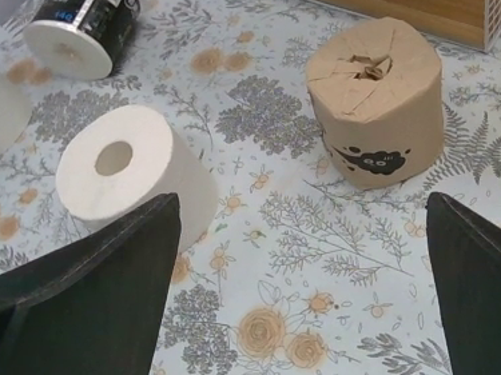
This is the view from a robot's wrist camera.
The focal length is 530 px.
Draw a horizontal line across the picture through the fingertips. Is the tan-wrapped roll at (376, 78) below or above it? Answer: Above
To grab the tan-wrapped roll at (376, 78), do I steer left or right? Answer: Right
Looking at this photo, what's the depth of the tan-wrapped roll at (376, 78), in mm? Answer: 418 millimetres
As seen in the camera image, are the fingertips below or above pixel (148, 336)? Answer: Above
